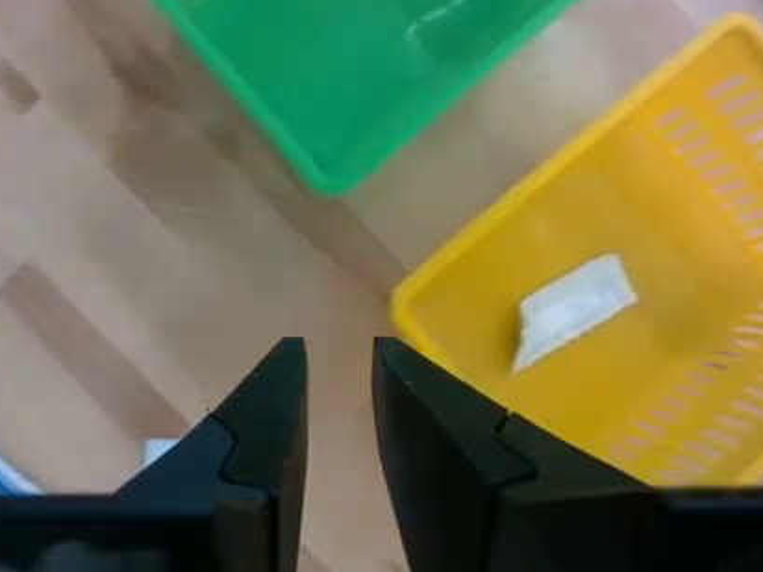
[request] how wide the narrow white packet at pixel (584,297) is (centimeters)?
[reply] Roughly 2.3 cm.
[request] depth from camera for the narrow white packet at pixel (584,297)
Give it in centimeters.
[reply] Roughly 23.3 cm.
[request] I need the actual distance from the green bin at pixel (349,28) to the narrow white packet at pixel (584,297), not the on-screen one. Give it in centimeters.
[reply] About 14.0 cm apart.
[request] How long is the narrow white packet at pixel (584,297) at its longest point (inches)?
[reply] 1.9 in end to end.
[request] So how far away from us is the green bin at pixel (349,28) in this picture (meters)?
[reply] 0.239 m from the camera.
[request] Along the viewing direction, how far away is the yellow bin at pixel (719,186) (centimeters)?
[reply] The camera is 23.0 cm from the yellow bin at pixel (719,186).
